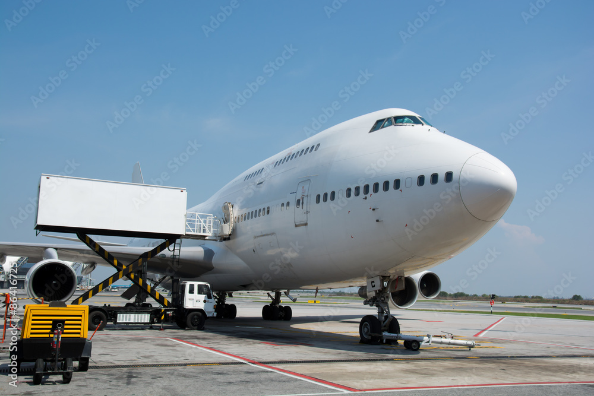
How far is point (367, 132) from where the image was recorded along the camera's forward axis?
12891 millimetres

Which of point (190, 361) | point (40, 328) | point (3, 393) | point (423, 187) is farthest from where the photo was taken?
point (423, 187)

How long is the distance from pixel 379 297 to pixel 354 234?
6.41 ft

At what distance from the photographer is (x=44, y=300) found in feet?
53.7

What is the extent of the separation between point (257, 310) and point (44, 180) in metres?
20.9

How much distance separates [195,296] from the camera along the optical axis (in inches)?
621

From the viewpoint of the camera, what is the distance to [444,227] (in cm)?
1020

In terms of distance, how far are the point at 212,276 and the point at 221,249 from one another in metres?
1.72

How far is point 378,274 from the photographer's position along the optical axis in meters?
12.2

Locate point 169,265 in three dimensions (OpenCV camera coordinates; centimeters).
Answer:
(-525, 279, 1952)

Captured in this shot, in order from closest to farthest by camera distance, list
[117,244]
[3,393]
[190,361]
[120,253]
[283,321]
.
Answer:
[3,393]
[190,361]
[120,253]
[283,321]
[117,244]

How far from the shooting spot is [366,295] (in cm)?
1385

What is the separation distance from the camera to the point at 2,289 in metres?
78.4

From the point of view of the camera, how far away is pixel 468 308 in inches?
1853

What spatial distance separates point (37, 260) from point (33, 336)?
54.1 feet

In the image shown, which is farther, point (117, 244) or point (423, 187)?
point (117, 244)

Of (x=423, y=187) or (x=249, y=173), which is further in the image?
(x=249, y=173)

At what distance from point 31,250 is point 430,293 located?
49.0 ft

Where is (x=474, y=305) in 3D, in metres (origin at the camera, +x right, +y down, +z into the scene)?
(21.60, 13.05, 57.56)

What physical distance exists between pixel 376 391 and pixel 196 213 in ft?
42.1

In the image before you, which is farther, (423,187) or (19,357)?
(423,187)

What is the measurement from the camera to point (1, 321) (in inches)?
720

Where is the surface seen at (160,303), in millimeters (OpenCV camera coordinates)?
(-4569, 3524, 15891)
